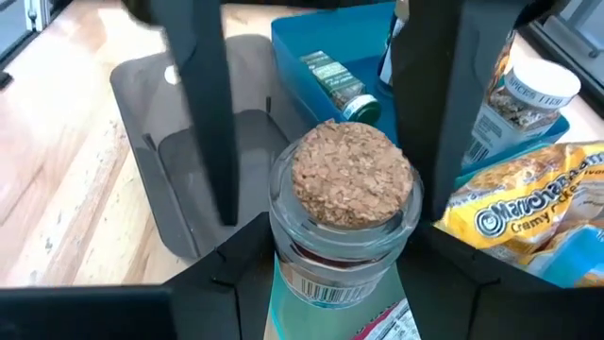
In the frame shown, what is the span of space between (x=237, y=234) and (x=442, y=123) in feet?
0.20

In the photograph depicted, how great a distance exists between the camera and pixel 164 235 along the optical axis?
0.16 meters

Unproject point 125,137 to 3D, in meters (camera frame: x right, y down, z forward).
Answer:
(-0.176, -0.033, 0.301)

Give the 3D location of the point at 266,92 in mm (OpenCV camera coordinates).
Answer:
(-39, -82, 319)

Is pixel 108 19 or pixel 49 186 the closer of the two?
pixel 49 186

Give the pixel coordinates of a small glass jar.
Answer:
[347, 203]

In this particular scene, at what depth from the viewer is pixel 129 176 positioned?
272 millimetres

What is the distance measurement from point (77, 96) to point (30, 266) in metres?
0.20

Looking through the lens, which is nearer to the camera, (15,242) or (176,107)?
(15,242)

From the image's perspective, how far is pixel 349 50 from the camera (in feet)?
1.31

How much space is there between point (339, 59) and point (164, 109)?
231 millimetres

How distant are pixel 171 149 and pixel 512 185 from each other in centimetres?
27.6

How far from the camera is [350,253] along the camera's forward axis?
0.07m

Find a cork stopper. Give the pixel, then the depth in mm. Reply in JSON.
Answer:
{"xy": [351, 175], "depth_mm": 67}

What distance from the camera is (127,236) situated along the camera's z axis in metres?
0.24

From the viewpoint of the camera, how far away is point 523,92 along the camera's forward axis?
21.6cm

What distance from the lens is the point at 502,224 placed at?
0.16 meters

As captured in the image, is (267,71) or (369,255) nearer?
(369,255)

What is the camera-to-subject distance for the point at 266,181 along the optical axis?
278 millimetres
